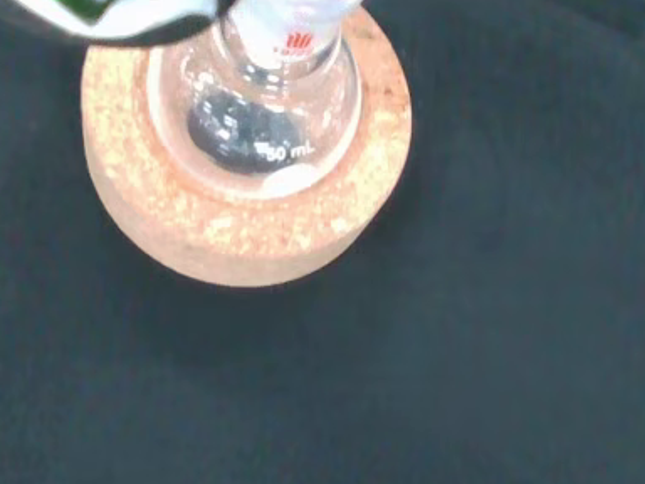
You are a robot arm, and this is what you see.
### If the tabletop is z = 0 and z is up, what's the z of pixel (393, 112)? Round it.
Its height is 0.03m.

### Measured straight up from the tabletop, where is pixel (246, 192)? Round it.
Its height is 0.03m.

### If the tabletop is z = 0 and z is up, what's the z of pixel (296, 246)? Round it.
It's 0.03m up.

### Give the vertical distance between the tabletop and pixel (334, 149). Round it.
It's 0.03m up.

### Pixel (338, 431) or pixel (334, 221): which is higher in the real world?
It's pixel (334, 221).

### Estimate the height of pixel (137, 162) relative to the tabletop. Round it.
Its height is 0.03m.

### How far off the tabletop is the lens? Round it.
It's 0.25m up.

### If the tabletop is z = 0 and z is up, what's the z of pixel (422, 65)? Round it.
It's 0.00m up.

